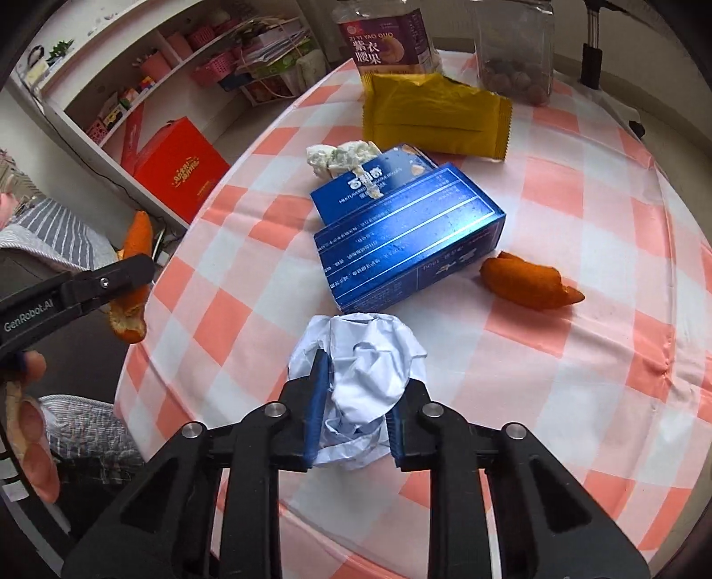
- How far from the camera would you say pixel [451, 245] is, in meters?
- Estimated at 0.137m.
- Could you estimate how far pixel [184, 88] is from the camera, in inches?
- Maybe 31.2in.
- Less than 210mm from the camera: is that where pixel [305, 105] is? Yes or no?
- No
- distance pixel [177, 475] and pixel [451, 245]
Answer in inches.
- Roughly 5.9in.
